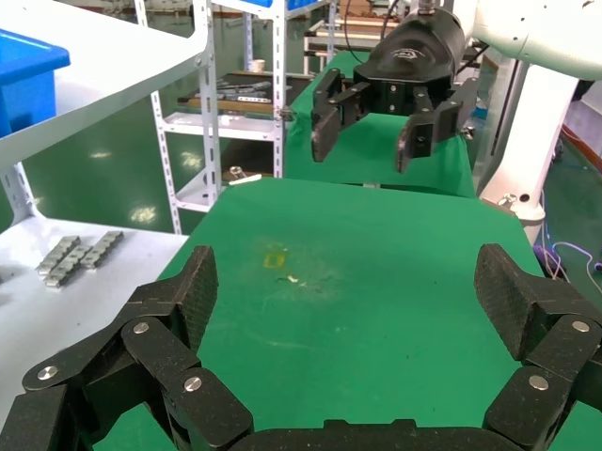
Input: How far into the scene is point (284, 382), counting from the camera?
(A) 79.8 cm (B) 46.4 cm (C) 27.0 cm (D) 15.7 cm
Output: (B)
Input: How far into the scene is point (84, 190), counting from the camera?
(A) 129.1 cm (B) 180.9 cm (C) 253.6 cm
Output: (C)
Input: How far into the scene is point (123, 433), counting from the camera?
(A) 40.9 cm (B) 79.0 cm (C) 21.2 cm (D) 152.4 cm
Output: (A)
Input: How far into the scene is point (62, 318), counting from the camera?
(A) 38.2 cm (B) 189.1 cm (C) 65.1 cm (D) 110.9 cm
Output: (C)
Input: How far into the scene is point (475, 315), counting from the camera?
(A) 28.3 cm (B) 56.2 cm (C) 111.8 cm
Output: (B)
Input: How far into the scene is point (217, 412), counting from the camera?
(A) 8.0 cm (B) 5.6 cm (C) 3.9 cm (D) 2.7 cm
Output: (A)
